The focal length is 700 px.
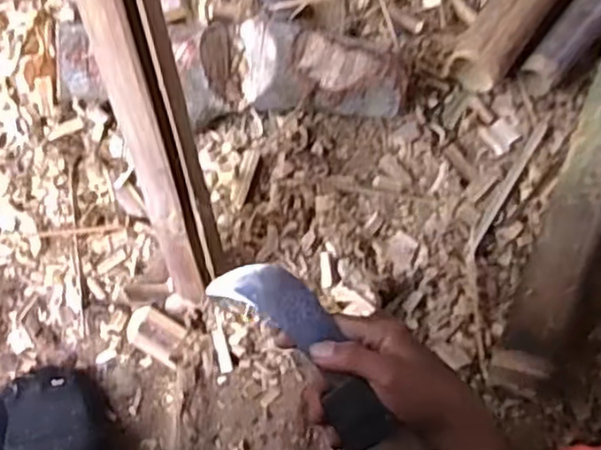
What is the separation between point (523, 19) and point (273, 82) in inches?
10.43

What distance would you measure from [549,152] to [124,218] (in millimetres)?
451

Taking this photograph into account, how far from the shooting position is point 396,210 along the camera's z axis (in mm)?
733

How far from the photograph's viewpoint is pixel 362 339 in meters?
0.546

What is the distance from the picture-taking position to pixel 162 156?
53.5cm

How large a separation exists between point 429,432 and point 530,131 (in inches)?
15.29

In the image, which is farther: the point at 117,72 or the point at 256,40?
the point at 256,40

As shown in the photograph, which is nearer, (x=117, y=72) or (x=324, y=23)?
(x=117, y=72)

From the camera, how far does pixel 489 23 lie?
28.80 inches

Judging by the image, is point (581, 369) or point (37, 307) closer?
point (37, 307)

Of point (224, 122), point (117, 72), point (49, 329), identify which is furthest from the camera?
point (224, 122)

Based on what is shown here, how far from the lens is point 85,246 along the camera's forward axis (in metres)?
0.652

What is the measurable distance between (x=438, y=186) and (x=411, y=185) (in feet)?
0.098

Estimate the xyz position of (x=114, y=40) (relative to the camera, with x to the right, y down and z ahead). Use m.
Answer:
(-0.125, -0.123, 0.468)

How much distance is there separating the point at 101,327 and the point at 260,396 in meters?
0.167

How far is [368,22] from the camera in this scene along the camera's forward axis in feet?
2.466

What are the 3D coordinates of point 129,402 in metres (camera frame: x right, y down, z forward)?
(-0.160, 0.167, 0.637)

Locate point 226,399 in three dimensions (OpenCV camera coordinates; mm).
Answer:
(-72, 168, 662)

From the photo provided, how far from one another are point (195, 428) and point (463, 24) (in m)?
0.502

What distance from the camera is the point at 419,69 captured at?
75.9 centimetres

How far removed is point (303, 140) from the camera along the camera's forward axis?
0.718 metres

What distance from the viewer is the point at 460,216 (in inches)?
29.27

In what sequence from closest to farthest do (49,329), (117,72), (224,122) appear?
(117,72) → (49,329) → (224,122)
